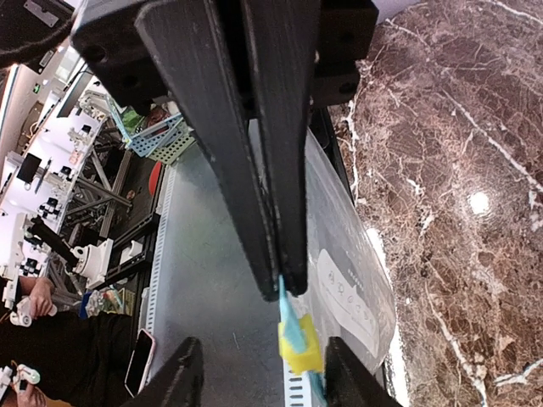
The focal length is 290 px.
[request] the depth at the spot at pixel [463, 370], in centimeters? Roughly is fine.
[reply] 19 cm
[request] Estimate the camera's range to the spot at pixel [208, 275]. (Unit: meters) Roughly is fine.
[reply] 0.50 m
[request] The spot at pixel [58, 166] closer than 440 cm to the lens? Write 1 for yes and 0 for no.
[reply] 1
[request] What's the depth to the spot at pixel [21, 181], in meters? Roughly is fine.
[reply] 2.50 m
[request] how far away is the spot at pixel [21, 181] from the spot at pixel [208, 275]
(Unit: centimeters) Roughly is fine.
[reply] 334 cm
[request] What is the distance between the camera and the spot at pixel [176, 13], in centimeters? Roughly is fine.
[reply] 6 cm
